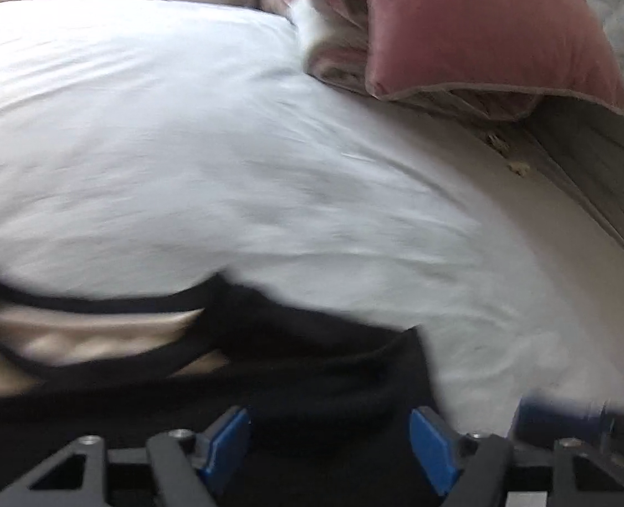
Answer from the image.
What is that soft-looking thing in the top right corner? It's a dusky pink pillow with a pale trim along its edge.
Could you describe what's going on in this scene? A gripper with blue pads is positioned over a dark piece of clothing spread out on a pale, slightly wrinkled sheet. Farther back, a pillow rests on some folded fabric. The view is a little blurry.
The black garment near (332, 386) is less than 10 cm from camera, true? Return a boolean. False
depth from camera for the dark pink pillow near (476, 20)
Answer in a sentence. The range from the camera to the dark pink pillow near (476, 20) is 46.9 cm.
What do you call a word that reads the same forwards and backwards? It's called a palindrome, and "level" is one example.
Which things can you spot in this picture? I can see a black garment, a pale sheet, a pink pillow, some folded fabric beneath it, and gripper parts with blue pads.
